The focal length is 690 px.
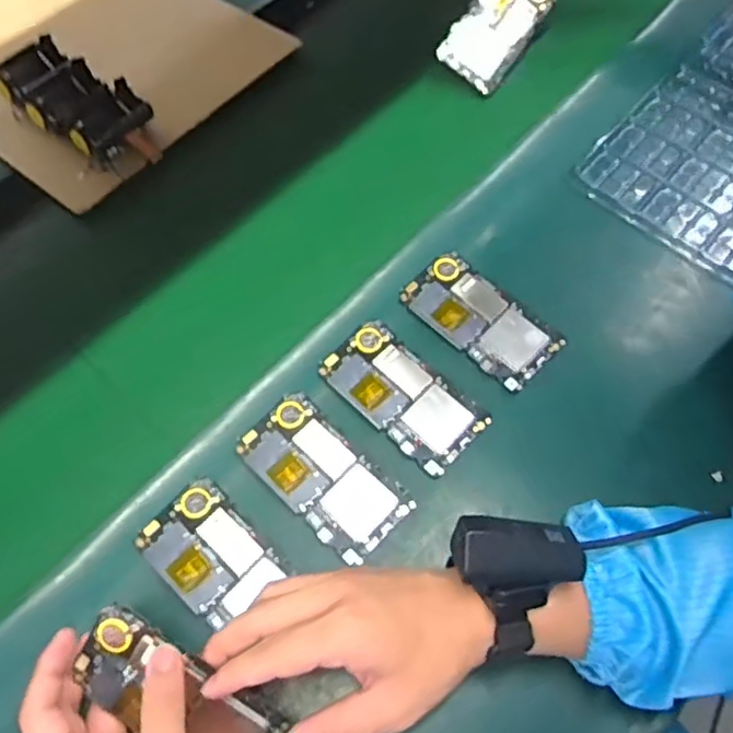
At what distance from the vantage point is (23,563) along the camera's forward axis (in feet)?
2.136

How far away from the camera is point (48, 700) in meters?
0.375

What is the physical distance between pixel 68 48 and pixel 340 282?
349 mm

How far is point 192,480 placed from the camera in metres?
0.489

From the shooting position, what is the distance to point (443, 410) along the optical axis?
1.687ft

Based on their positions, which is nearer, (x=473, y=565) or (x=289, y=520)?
(x=473, y=565)

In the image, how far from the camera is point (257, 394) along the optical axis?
1.703 feet

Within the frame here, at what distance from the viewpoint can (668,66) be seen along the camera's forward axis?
2.314 feet

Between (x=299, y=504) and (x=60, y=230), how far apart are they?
349 mm

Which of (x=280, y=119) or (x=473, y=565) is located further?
(x=280, y=119)

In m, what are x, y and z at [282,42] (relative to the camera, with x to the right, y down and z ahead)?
(-0.087, -0.336, 0.711)

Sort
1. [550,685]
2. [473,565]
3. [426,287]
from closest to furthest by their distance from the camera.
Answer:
[473,565], [550,685], [426,287]

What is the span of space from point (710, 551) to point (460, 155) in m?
0.436

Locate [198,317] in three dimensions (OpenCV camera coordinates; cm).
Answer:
(-16.4, -4.8, 67.1)

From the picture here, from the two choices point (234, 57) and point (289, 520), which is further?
point (234, 57)

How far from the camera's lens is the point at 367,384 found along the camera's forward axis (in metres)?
0.520

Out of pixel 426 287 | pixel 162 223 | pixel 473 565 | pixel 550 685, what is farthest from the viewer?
pixel 162 223

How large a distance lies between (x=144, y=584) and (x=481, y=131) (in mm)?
512

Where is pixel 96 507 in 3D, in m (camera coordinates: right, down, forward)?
(-0.263, 0.137, 0.669)

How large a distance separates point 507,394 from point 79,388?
40.4 cm

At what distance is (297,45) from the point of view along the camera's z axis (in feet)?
2.335

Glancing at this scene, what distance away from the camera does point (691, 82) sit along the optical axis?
67.5 cm

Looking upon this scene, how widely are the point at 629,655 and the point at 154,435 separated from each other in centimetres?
47.6
